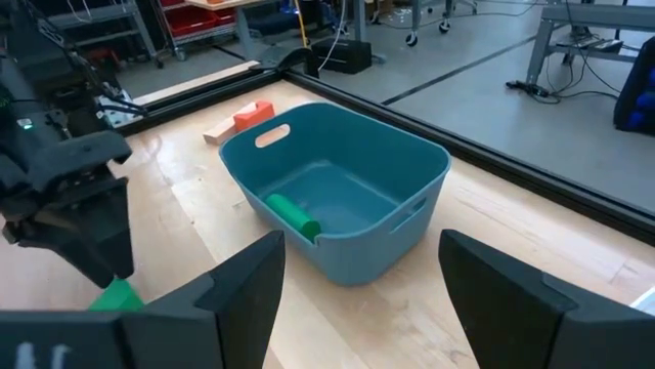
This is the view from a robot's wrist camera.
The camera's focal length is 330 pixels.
Operator: which is nearer, the surface at (510, 76) or the surface at (555, 107)
Use a full sentence.
Robot: Comparing how far the surface at (510, 76) and the surface at (555, 107) are from the camera, the nearer is the surface at (555, 107).
Operator: camera distance: the surface at (87, 64) less than the surface at (489, 109)? Write 1 for yes and 0 for no.
Robot: 1
Operator: From the camera, how far is the surface at (484, 73)? Use a full sentence.
Robot: The surface at (484, 73) has a depth from the camera of 2.70 m.
Operator: Work out how far the surface at (555, 107) is from the surface at (484, 73). Use a full sentence.
Robot: distance from the surface at (555, 107) to the surface at (484, 73) is roughly 0.71 m
